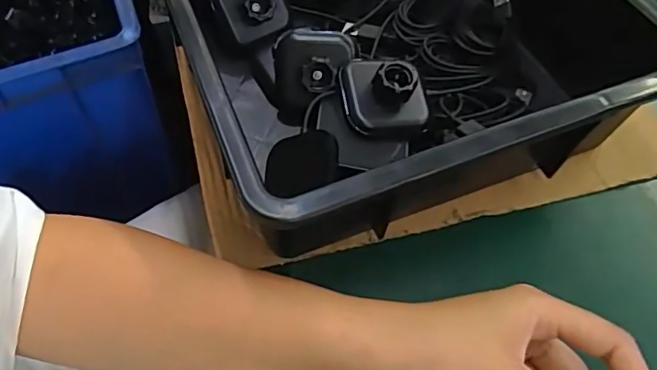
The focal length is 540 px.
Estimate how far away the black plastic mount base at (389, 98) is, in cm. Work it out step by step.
Opposite edges: (342, 98), (426, 98)
Actual span ≈ 5.5 cm
Span in the image = 426 - 342 = 84 px
Distance from the camera = focal length * actual span / span in the image = 540 * 5.5 / 84 = 35.4 cm
